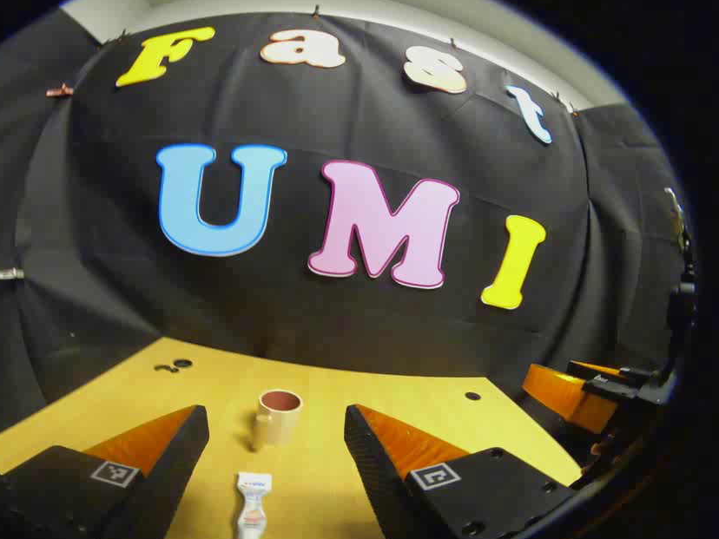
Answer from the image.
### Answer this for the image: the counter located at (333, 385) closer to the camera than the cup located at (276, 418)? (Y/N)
N

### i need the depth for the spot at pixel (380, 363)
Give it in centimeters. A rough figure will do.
76cm from the camera.

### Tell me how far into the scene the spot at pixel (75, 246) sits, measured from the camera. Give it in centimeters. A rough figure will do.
Its depth is about 50cm.

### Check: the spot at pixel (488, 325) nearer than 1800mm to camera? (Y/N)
Y

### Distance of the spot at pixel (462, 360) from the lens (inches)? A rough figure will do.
It's 31in away.

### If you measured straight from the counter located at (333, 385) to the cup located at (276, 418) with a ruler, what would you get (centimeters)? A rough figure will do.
I get 33cm.

